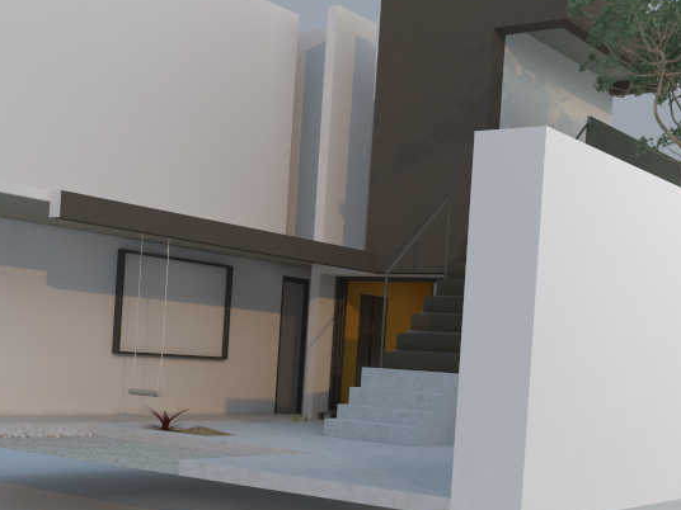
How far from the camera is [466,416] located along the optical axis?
6706 millimetres

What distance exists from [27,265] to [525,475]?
316 inches

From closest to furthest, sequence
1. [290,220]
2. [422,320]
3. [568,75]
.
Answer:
[422,320]
[568,75]
[290,220]

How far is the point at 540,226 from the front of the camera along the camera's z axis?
259 inches

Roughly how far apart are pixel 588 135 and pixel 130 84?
5638 millimetres

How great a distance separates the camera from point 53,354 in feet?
43.3

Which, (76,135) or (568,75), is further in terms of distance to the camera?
(568,75)

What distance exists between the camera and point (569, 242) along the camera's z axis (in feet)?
22.6

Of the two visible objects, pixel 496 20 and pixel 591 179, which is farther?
pixel 496 20

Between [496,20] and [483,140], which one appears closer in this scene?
[483,140]

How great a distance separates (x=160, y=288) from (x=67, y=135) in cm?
228

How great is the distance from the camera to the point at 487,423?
21.7 feet

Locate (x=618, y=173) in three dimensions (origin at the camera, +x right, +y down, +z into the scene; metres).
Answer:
(1.83, -0.54, 7.44)

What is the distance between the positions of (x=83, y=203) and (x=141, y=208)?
2.45ft

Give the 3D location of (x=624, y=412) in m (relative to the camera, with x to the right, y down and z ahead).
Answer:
(1.96, 1.08, 7.59)

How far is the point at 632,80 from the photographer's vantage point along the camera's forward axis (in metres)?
12.7

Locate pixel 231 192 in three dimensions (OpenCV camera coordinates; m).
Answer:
(-1.48, -0.84, 15.61)

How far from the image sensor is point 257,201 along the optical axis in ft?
52.6

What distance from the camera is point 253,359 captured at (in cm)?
1591

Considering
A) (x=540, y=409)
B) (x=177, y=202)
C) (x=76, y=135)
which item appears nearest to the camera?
(x=540, y=409)

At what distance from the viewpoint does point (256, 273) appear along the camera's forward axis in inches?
629

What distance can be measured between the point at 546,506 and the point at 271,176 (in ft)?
33.4

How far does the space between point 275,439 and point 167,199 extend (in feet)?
16.4
